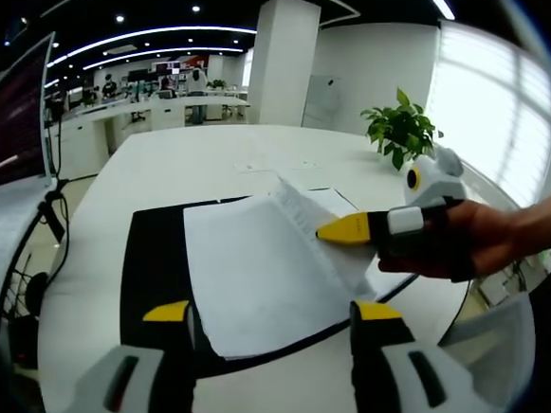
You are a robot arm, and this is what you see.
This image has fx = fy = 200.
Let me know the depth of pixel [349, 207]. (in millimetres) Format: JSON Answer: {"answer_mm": 447}
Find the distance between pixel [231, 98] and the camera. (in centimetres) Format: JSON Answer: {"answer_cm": 265.5}
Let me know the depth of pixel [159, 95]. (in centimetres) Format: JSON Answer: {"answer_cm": 273.7}
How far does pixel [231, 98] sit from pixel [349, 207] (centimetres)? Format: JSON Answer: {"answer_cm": 287.6}
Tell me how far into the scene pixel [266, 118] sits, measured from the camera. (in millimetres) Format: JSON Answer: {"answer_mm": 2764}
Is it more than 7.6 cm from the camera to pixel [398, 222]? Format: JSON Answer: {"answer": true}
